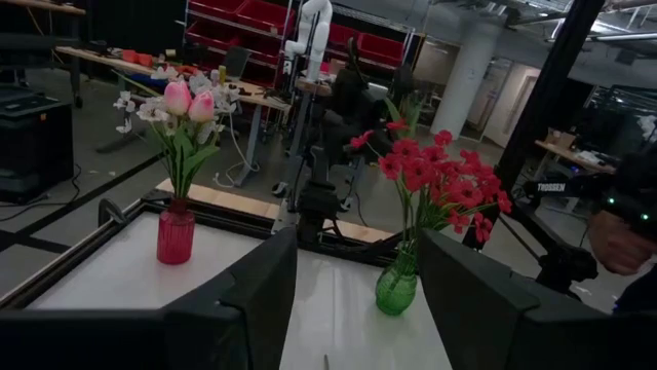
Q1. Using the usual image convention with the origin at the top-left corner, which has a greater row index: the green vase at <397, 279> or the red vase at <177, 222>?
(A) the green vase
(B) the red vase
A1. A

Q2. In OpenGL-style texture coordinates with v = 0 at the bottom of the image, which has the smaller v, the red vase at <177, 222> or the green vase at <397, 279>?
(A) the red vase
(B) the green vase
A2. B

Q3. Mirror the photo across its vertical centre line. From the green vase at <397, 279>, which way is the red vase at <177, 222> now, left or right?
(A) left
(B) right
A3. B

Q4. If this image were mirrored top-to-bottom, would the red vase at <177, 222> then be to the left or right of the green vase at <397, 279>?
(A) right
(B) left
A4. B

